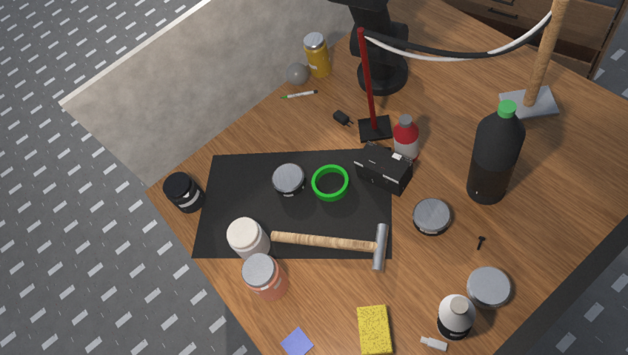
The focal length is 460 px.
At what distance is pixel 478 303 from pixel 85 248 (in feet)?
6.820

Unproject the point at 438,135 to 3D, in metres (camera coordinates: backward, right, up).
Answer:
(-1.164, 0.319, 0.107)

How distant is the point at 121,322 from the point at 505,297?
1.802 metres

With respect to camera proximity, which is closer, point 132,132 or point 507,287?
point 507,287

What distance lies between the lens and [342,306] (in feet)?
3.281

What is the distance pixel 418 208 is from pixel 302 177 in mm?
296

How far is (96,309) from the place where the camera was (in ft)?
7.103

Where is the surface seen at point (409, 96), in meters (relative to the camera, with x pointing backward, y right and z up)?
(-1.243, 0.259, 0.221)

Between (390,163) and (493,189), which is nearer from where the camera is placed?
(493,189)

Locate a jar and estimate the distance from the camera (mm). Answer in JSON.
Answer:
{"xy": [184, 192], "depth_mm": 1117}

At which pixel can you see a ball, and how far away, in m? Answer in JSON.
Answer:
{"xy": [297, 73], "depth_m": 1.287}

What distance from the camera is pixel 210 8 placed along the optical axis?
127.0 cm

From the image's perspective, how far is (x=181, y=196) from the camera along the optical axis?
1.120 metres

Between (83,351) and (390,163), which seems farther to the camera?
(83,351)

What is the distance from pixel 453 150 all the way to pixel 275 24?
0.710m

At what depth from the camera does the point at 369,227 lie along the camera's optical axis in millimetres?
1078

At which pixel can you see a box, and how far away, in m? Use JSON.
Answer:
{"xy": [383, 168], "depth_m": 1.059}

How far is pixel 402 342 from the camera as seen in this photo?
0.940 m

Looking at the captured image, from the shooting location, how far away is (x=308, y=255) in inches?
42.29

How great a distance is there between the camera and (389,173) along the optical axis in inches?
41.34
